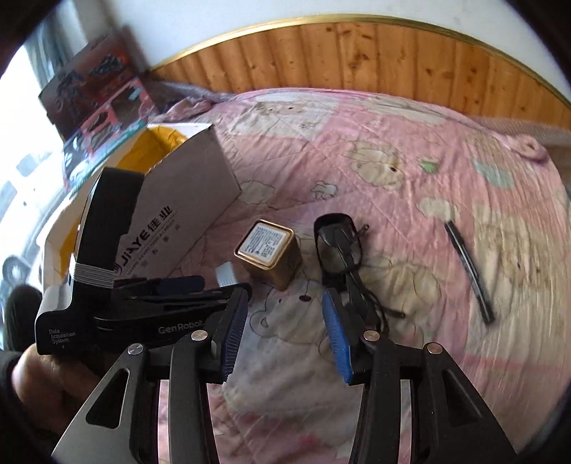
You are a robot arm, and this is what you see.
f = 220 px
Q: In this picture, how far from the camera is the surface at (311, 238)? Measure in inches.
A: around 10.1in
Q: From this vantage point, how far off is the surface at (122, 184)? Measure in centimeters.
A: around 9.7cm
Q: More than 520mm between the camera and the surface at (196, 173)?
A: no
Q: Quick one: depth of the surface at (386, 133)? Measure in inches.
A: around 13.8in
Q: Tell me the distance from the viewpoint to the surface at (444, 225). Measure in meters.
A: around 0.221m
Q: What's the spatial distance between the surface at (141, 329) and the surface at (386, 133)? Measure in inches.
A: around 17.5in
